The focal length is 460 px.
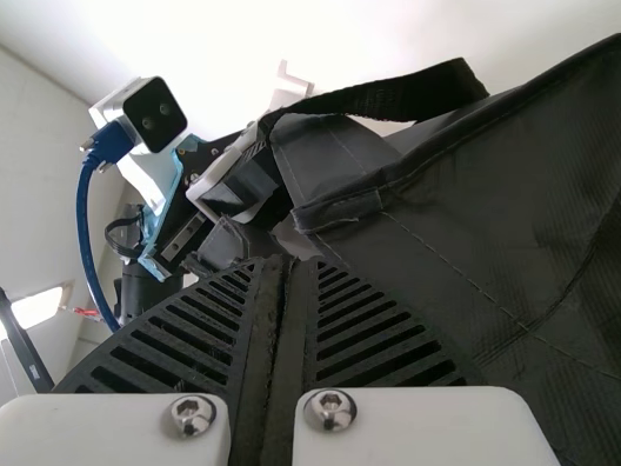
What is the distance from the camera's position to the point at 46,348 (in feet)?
10.468

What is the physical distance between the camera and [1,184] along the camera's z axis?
244.7cm

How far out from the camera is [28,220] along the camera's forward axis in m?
2.712

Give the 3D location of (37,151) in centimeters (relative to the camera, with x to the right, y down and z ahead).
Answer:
(-154.6, -46.2, 263.0)

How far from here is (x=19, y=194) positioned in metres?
2.586

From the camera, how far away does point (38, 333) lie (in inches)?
120.80

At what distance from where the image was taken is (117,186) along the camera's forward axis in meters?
3.613

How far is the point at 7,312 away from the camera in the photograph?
1.702 m

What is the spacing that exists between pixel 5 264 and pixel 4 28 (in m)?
1.335

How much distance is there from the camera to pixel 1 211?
8.187 feet

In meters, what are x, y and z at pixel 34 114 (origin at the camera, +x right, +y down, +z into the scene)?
(-1.504, -0.644, 2.538)

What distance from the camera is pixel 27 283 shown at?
2834mm

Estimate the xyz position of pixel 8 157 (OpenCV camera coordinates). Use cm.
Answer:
(-158.3, -39.8, 244.2)
